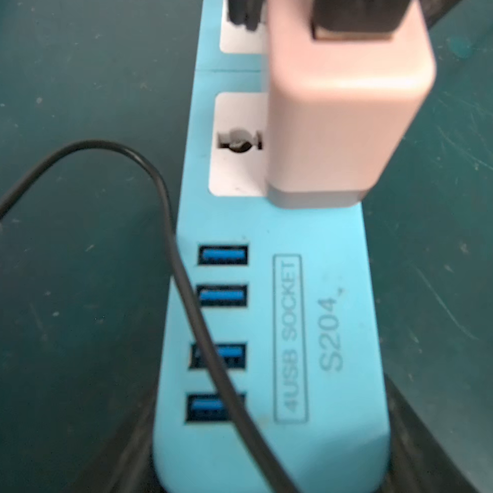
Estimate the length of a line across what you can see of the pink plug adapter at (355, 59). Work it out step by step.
Actual size ≈ 2.8 cm
Edges: (267, 58), (434, 61)
Apparent size = √((434 - 267)² + (61 - 58)²) = 167 px
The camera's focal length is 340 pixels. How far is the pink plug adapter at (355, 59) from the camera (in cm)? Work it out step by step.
Depth = focal length × actual size / apparent size = 340 × 2.8 / 167 = 5.7 cm
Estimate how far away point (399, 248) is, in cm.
11.3
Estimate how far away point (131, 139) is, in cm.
12.5
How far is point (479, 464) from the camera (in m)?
0.09
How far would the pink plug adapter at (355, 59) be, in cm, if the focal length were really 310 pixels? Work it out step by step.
Depth = focal length × actual size / apparent size = 310 × 2.8 / 167 = 5.2 cm
